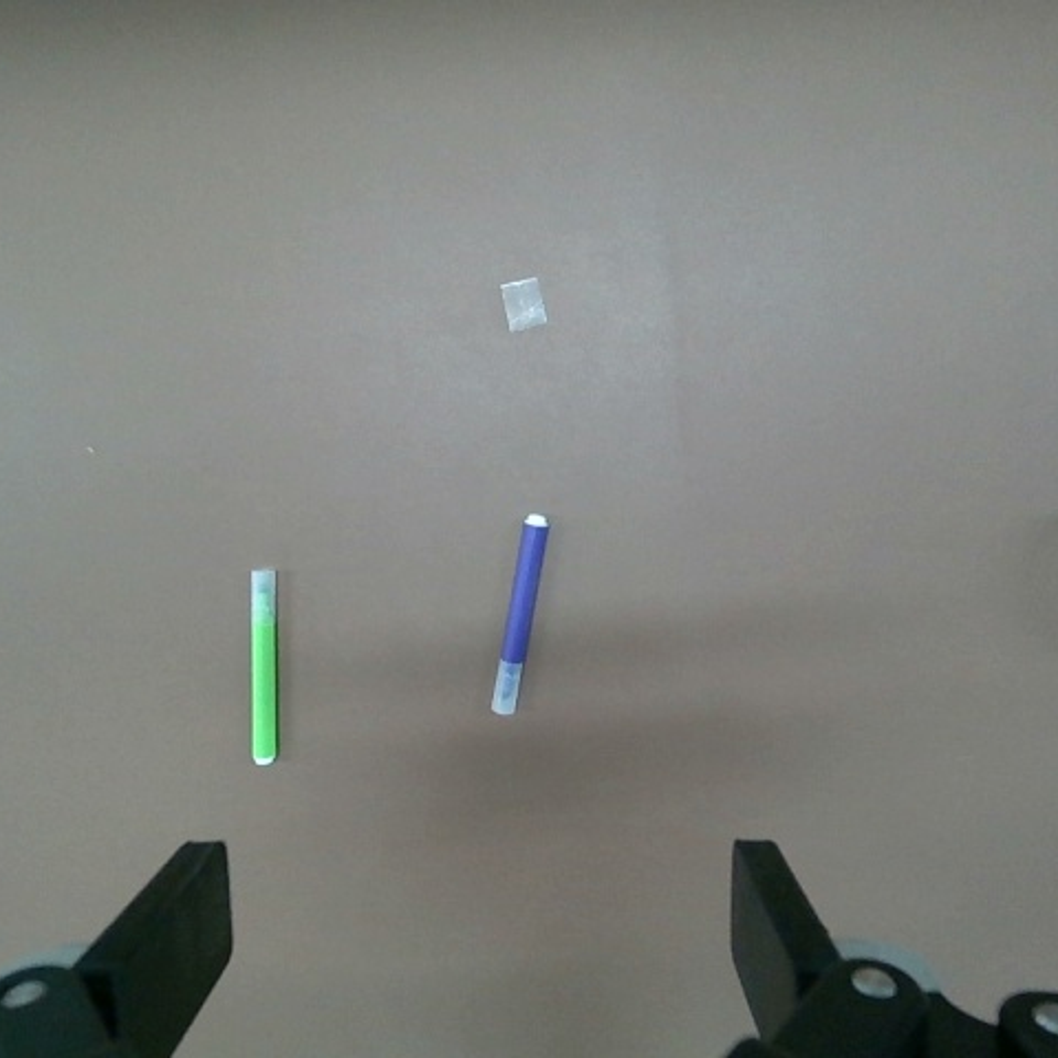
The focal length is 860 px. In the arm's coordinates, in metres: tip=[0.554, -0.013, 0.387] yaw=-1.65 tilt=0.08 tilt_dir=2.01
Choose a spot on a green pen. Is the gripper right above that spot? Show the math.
Green pen: at (261, 578)
Where the gripper would land: (563, 556)
Offset right in the picture ≈ -0.201 m
Offset up in the picture ≈ -0.013 m
Picture right, in the arm's axes = (cos(yaw), sin(yaw)) = (cos(-1.65), sin(-1.65)) = (-0.079, -0.997)
Picture up, in the arm's axes = (-sin(yaw), cos(yaw)) = (0.997, -0.079)
Move = offset right × picture right + offset up × picture up = -0.201 × (-0.079, -0.997) + (-0.013) × (0.997, -0.079) = (0.003, 0.201) m
Goal = tip + move = (0.554, -0.013) + (0.003, 0.201) = (0.557, 0.188) m
Distance to move = √(0.003² + 0.201²) = 0.201 m
Lined up (within 0.02 m)? 0.201 ≥ 0.02, so no
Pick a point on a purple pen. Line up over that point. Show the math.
Purple pen: at (536, 527)
Where the gripper would land: (563, 556)
Offset right in the picture ≈ -0.017 m
Offset up in the picture ≈ 0.020 m
Picture right, in the arm's axes = (cos(yaw), sin(yaw)) = (cos(-1.65), sin(-1.65)) = (-0.079, -0.997)
Picture up, in the arm's axes = (-sin(yaw), cos(yaw)) = (0.997, -0.079)
Move = offset right × picture right + offset up × picture up = -0.017 × (-0.079, -0.997) + 0.020 × (0.997, -0.079) = (0.021, 0.015) m
Goal = tip + move = (0.554, -0.013) + (0.021, 0.015) = (0.575, 0.002) m
Distance to move = √(0.021² + 0.015²) = 0.026 m
Lined up before moving (within 0.02 m)? 0.026 ≥ 0.02, so no
